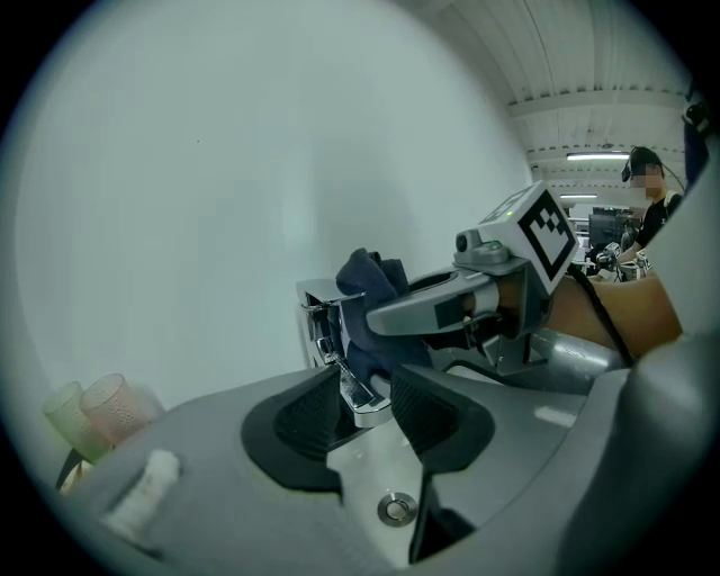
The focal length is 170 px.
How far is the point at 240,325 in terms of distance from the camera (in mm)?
193

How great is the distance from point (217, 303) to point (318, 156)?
0.253 meters

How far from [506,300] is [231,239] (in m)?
0.291

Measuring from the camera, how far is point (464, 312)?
113 mm

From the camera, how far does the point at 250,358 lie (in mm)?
203

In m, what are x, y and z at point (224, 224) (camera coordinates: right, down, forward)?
(-0.169, -0.075, 0.167)

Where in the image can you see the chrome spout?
(358, 397)

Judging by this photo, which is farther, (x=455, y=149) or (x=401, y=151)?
(x=455, y=149)

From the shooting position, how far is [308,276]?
24.1 cm

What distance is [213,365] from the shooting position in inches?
6.80

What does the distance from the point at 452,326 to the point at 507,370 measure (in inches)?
3.22

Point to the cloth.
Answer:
(371, 296)

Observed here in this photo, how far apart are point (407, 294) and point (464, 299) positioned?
0.044 meters

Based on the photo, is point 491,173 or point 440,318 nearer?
point 440,318

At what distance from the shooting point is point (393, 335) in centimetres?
13.1

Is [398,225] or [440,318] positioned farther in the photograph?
[398,225]

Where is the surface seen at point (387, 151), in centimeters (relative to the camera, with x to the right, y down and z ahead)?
(5.1, -27.2, 28.9)

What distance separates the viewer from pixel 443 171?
400mm

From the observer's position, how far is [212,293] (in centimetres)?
16.9
